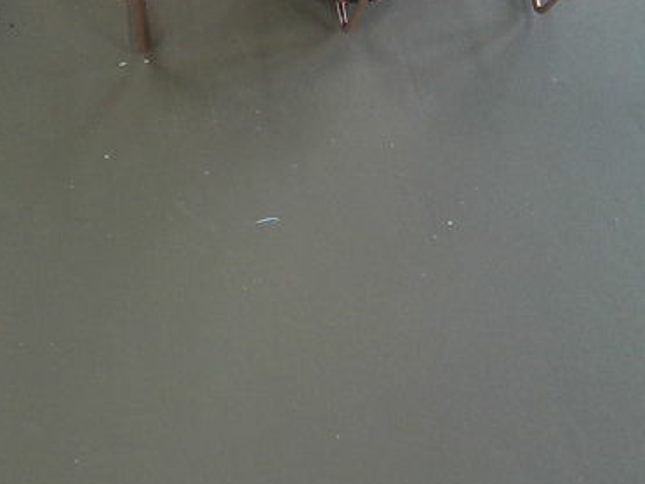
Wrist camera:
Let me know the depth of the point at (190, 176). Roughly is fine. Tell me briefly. 332 millimeters.
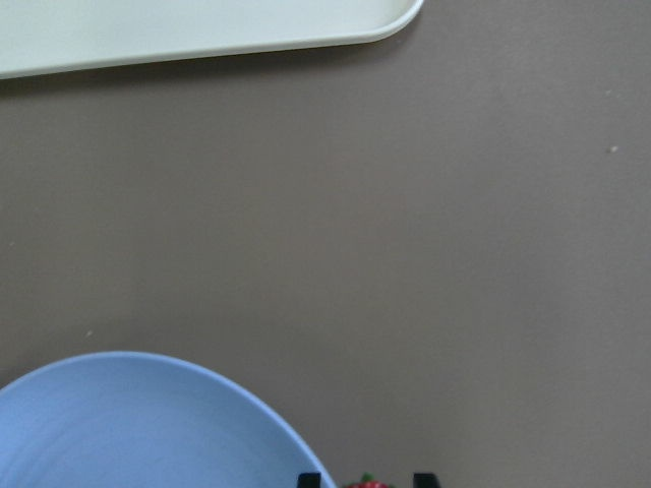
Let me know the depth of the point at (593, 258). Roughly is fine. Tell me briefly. 219 millimeters.
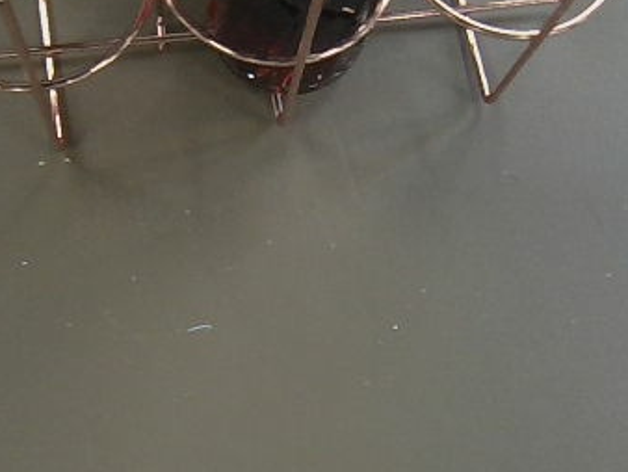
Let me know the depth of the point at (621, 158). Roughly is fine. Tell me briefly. 376 millimeters.
